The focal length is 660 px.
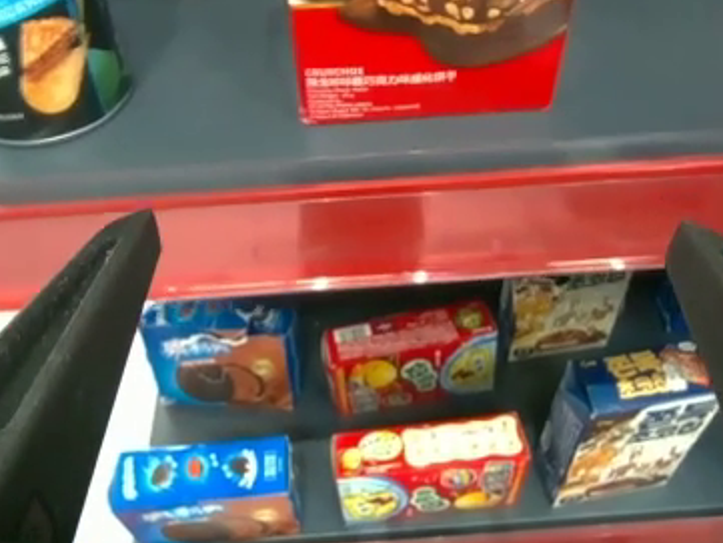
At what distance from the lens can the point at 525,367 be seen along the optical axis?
23.64 inches

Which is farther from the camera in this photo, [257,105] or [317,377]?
[317,377]

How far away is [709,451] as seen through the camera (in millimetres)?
537

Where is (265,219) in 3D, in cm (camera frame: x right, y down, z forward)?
(-3.4, -1.8, 23.1)

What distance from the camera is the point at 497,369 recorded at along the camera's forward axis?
0.600 metres

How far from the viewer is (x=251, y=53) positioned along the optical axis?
0.921ft

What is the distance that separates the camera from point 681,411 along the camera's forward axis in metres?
0.442

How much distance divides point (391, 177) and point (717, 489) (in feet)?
1.455

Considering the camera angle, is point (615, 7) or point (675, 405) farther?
point (675, 405)

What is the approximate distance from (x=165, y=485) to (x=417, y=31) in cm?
36.9

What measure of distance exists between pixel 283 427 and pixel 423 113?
1.285ft

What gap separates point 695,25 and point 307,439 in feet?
1.385

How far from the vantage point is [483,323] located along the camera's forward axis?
54.1cm

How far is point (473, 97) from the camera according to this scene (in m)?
0.241

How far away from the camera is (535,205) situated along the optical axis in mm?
233

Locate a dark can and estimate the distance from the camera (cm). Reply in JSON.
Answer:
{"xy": [11, 29], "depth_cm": 21.5}

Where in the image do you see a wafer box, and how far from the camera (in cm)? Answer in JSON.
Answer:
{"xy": [433, 9], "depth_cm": 21.2}

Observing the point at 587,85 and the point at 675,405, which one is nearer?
the point at 587,85

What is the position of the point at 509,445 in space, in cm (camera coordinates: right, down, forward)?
(10.8, 12.7, 47.7)
